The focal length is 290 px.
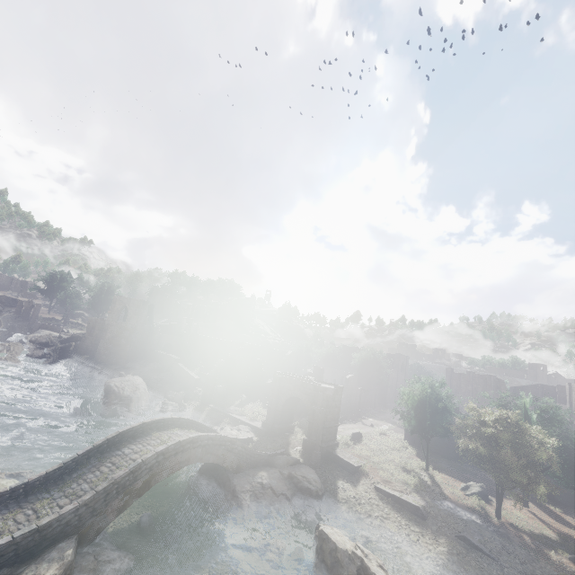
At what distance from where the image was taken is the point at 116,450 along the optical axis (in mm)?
16969

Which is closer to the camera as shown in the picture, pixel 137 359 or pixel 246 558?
pixel 246 558

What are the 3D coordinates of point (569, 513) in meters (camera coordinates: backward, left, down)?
(-27.05, -26.50, 21.26)

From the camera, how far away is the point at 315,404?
94.4 feet

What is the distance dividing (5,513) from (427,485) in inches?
1135

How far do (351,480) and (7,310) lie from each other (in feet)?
282

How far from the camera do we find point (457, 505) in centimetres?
2305

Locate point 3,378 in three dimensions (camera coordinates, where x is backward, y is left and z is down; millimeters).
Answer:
(-35594, 35204, 11290)

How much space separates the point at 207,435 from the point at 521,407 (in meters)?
29.3

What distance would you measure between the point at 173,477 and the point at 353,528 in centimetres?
1371

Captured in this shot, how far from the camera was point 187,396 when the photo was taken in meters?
39.0

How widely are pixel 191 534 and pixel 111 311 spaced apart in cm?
4340

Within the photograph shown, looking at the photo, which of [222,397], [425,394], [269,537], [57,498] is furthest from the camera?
[222,397]

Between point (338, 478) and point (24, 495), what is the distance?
20865mm

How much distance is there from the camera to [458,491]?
25062mm

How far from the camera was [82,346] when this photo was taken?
168 feet

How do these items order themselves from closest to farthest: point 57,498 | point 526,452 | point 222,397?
point 57,498 → point 526,452 → point 222,397

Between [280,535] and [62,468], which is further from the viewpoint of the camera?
[280,535]

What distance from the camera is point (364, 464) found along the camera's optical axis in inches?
1028

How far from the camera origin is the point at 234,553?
1603cm

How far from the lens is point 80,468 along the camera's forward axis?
51.7 feet

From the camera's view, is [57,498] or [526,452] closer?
[57,498]

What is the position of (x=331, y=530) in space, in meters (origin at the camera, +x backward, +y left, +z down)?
(-16.56, -2.51, 14.00)
